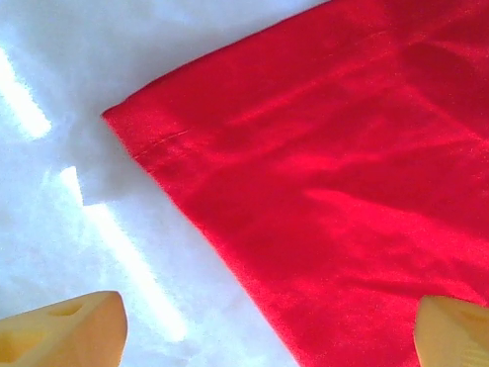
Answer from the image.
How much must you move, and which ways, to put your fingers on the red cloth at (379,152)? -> right 3.8 centimeters, then up 1.8 centimeters, then forward 5.6 centimeters
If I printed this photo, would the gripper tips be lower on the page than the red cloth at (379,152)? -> yes
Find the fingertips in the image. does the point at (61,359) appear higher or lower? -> lower
